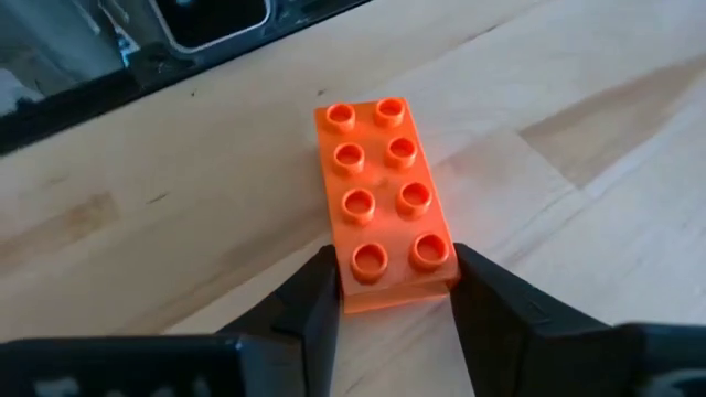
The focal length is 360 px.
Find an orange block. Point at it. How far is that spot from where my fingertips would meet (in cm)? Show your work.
Where the fingertips would meet: pixel (394, 260), depth ≈ 10.9 cm
Orange block: pixel (398, 264), depth ≈ 9.2 cm
Ahead = object depth − fingertip depth = 9.2 − 10.9 = -1.7 cm
Right of the fingertips ≈ -0.1 cm
Down from the fingertips ≈ -0.2 cm
Straight-line distance = √(ahead² + right² + down²) = √((-1.7)² + (-0.1)² + (-0.2)²) = 1.7 cm
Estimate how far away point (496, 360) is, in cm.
7.0
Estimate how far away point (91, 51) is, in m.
0.148
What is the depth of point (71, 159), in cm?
13.1
